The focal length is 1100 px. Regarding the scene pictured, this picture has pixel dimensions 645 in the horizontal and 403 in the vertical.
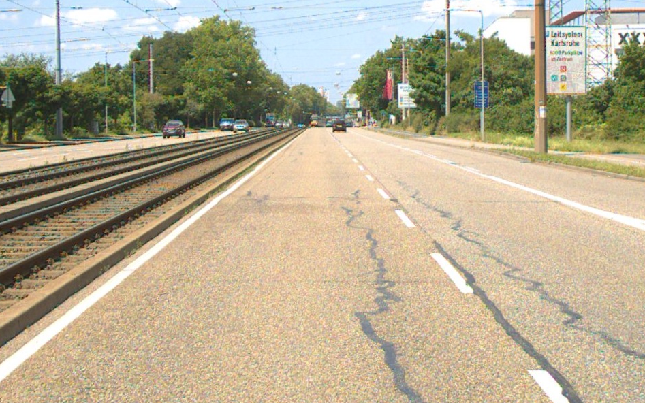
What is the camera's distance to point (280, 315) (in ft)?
28.5

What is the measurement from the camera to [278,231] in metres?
15.2

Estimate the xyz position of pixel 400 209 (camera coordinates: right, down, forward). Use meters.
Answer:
(1.35, 0.13, 18.83)

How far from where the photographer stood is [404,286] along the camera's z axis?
1021cm

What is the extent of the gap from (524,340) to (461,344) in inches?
19.4

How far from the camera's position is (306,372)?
267 inches

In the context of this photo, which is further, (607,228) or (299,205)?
(299,205)

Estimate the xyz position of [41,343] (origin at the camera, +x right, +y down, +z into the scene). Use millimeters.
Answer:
(-1903, 913, 7634)

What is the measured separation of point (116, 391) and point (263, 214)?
37.1ft

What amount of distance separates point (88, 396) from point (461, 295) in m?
4.29

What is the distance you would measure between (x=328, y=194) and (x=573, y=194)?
16.6 feet

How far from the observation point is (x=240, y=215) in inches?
692

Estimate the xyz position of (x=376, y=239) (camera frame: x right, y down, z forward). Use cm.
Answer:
(70, 47, 1432)

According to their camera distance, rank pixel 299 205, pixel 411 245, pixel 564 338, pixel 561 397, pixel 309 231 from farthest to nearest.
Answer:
pixel 299 205 > pixel 309 231 > pixel 411 245 > pixel 564 338 > pixel 561 397

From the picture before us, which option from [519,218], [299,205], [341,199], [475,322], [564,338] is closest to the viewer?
[564,338]

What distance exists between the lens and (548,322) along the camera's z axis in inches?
335

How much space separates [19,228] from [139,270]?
6575mm

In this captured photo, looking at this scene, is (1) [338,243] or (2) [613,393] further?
(1) [338,243]

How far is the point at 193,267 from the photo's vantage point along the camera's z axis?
37.9 ft

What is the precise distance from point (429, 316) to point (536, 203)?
38.4 feet

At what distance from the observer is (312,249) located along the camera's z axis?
1307 centimetres

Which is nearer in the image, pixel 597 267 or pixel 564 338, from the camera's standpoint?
pixel 564 338

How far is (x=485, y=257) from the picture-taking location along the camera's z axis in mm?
12478
